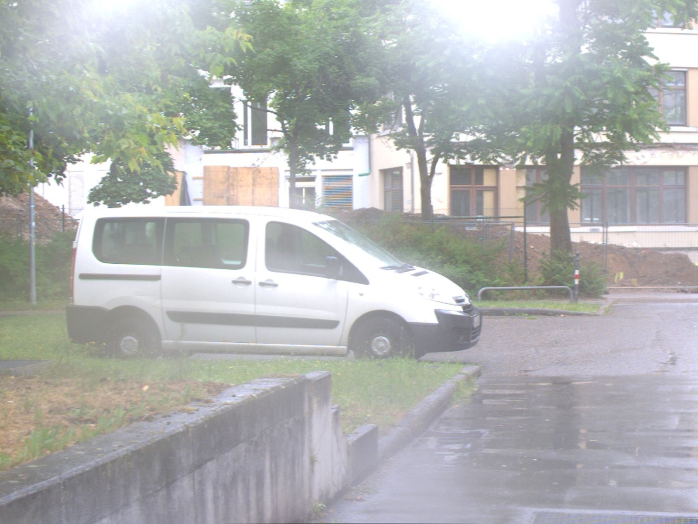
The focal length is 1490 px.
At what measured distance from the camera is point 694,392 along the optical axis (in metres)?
14.5

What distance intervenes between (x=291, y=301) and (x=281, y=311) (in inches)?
6.2

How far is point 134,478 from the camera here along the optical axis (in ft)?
17.1

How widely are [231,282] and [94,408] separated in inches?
416

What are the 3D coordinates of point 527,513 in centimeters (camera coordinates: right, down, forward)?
(101, 142, 849)

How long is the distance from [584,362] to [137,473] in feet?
42.7

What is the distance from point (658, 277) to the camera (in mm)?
50907

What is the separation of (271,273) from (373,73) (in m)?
17.9

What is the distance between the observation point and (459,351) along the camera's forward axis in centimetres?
1675

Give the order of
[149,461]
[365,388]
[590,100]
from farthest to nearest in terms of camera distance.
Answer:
1. [590,100]
2. [365,388]
3. [149,461]

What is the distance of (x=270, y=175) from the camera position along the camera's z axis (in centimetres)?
6770

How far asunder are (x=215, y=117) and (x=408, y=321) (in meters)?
16.9

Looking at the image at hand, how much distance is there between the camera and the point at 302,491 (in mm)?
7724

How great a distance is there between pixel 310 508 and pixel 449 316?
29.4 ft

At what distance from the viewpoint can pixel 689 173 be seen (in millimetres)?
63909

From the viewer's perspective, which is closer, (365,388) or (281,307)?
(365,388)

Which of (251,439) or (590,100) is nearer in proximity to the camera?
(251,439)

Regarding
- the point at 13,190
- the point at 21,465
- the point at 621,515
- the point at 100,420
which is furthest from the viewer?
the point at 13,190

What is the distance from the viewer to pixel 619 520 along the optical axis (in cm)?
841

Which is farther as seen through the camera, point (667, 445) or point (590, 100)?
point (590, 100)

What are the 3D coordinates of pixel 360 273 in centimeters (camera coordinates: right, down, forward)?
(13, 12, 1690)

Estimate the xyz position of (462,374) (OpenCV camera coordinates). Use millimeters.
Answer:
(1150, 1129, 15164)

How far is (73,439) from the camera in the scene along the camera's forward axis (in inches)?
216
